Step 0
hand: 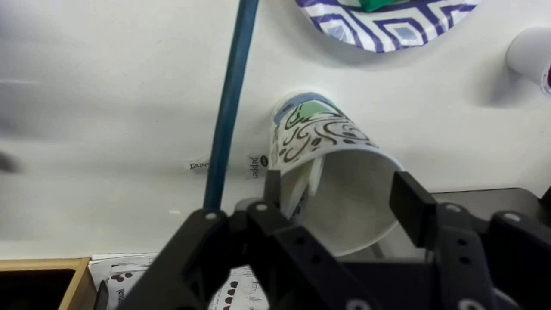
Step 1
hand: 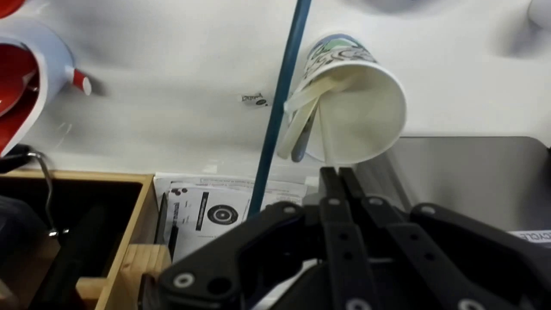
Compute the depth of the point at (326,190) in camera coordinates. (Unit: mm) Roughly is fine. 142 millimetres
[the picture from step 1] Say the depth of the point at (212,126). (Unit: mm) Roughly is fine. 372 millimetres
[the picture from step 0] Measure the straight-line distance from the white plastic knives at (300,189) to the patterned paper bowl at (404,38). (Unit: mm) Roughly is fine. 125 millimetres
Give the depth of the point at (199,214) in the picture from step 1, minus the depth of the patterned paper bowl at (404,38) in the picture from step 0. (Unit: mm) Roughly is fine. 245 millimetres
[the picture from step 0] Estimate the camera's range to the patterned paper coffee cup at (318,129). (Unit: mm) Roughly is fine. 189 millimetres
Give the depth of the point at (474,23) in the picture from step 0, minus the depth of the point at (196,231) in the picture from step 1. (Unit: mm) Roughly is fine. -232 millimetres
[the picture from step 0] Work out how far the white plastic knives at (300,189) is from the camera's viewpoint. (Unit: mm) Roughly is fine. 191 millimetres
